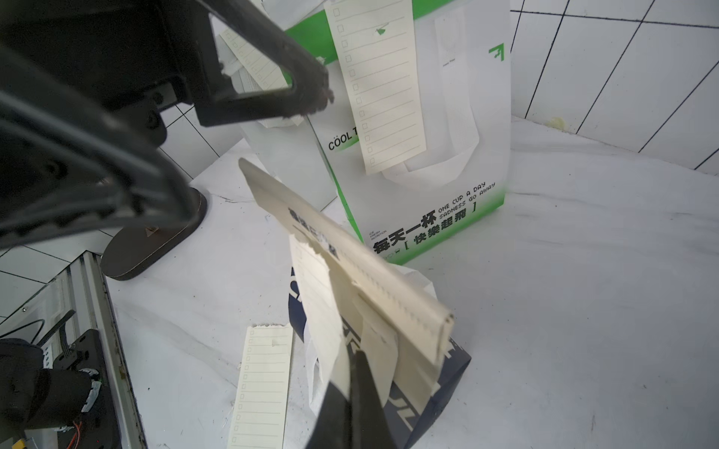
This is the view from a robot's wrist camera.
the hanging receipt @ 384,85 distance to camera (m): 0.219
the spot at pixel 506,152 distance to camera (m): 0.292
the spot at pixel 253,314 distance to camera (m): 0.369
the spot at pixel 98,429 distance to camera (m): 0.327
the spot at pixel 175,311 distance to camera (m): 0.406
the spot at pixel 597,400 distance to camera (m): 0.237
foreground pick, the spot at pixel 282,406 vs the spot at pixel 480,90: spot at pixel 480,90
